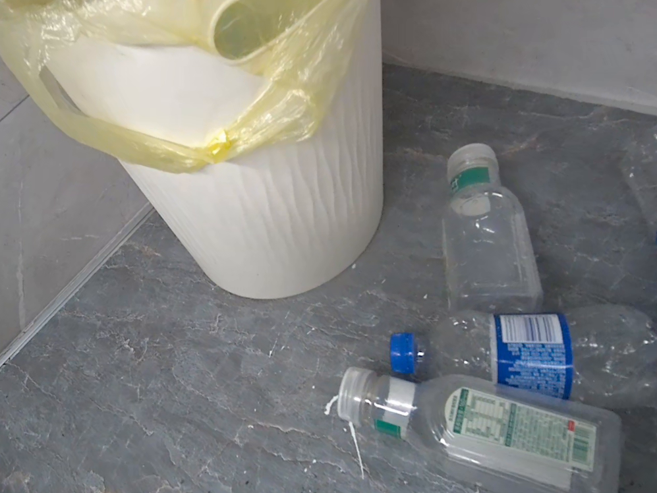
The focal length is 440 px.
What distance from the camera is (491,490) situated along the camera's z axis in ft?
1.070

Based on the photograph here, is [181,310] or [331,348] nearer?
[331,348]

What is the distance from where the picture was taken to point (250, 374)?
409 millimetres

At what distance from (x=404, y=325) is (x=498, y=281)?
0.087m

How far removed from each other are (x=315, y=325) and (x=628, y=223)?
0.268 meters

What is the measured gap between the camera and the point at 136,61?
0.233 meters

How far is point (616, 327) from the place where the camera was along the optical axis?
331mm

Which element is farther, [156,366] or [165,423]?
[156,366]

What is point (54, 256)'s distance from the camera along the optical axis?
55.7 cm

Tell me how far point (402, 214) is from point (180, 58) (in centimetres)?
30.0

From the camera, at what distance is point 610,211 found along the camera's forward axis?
17.87 inches

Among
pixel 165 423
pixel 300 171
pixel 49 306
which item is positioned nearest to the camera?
pixel 300 171

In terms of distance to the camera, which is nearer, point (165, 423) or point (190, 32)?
point (190, 32)

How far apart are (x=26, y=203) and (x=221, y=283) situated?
0.288 m

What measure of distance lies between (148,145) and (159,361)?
0.242 metres

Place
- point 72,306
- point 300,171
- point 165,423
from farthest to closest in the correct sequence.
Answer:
point 72,306 > point 165,423 > point 300,171

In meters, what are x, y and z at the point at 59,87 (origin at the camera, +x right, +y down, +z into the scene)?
(-0.156, -0.088, 0.236)

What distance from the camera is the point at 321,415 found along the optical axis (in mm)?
378

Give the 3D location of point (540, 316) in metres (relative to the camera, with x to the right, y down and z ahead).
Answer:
(0.140, 0.048, 0.350)

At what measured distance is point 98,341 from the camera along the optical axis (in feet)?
1.508

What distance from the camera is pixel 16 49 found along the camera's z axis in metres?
0.220

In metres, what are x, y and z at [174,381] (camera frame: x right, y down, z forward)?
(-0.156, 0.127, 0.415)

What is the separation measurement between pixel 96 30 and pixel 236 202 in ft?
0.493
